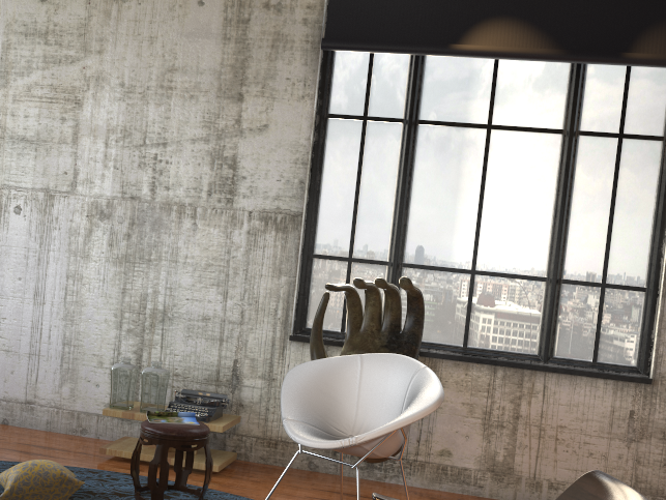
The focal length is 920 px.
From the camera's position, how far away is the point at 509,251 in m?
6.58

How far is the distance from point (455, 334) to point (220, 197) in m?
2.00

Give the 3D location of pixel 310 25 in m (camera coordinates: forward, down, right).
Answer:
(6.75, -1.63, -0.17)

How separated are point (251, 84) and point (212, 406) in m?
2.37

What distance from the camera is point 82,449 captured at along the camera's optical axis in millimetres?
6508

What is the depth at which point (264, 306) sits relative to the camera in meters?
6.74

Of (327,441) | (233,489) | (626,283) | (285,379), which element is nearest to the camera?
(327,441)

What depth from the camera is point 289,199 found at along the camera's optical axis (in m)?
6.74

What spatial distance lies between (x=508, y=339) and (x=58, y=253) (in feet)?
11.3

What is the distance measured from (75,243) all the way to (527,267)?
3394 mm

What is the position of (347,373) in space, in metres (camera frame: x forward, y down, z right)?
(5.49, 0.74, 0.09)

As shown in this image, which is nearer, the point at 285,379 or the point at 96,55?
the point at 285,379

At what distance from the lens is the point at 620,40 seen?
6.37 metres

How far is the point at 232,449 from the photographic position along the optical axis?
6.75 metres

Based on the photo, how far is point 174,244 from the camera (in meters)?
6.87

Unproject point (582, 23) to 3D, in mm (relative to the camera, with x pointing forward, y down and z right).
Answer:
(6422, -1537, 1691)

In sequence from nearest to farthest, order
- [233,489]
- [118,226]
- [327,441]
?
[327,441] → [233,489] → [118,226]

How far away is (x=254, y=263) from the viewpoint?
6767mm

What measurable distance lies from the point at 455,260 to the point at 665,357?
5.10ft

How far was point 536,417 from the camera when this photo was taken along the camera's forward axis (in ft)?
21.0

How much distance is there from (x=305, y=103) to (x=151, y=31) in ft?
4.31

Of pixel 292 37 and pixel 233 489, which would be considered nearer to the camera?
pixel 233 489
